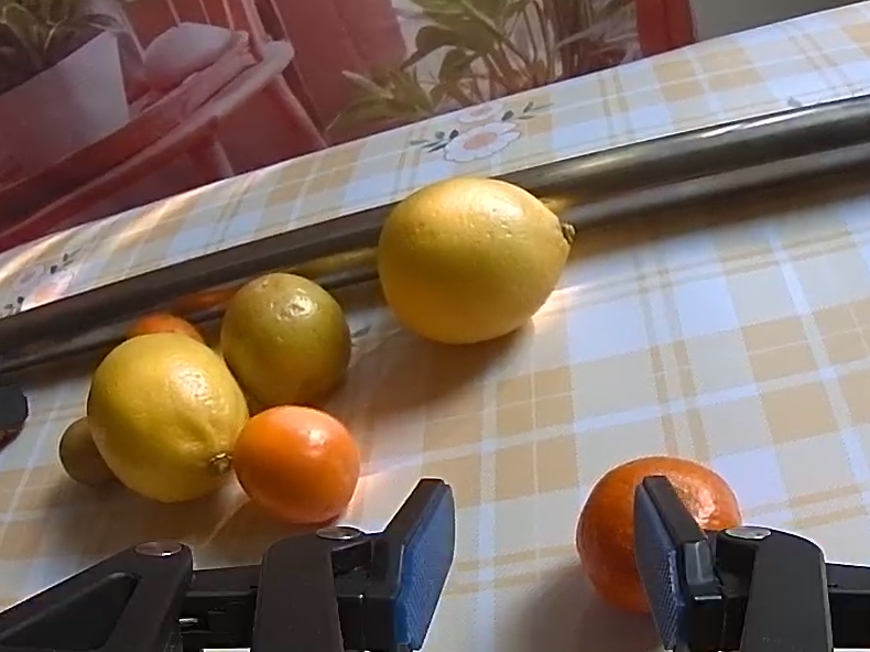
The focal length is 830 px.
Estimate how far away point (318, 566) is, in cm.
8.8
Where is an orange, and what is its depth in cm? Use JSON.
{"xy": [295, 459], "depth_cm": 23.1}
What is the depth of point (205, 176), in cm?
72.7
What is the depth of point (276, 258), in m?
0.32
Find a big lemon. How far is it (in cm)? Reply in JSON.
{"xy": [472, 256], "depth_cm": 25.8}
